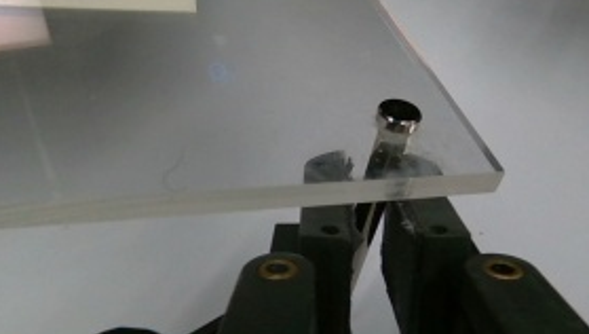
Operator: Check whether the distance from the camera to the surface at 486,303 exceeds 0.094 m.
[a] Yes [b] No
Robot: b
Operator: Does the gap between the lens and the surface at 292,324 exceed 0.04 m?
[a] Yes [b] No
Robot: a
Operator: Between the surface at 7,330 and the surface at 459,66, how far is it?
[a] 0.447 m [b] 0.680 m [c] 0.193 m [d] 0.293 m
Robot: c
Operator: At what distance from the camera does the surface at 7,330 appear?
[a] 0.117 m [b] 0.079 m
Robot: a
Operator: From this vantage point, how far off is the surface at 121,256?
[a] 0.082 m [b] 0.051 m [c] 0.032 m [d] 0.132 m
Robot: d
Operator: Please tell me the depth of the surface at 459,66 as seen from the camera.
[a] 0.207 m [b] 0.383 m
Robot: a
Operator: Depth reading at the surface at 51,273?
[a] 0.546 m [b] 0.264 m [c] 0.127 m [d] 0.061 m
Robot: c
